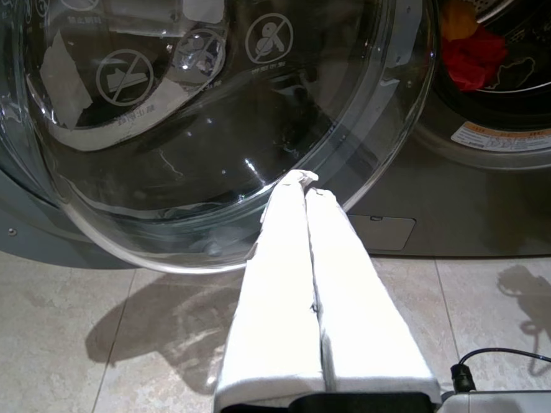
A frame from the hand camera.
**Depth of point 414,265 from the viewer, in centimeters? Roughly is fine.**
around 89 centimeters

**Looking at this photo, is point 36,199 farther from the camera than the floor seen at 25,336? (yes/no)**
no

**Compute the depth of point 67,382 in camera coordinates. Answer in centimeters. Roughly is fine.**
around 71 centimeters

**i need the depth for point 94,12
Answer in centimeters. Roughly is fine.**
around 32 centimeters

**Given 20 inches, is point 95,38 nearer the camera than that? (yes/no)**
yes

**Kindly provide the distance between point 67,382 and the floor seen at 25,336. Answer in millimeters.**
around 139 millimeters

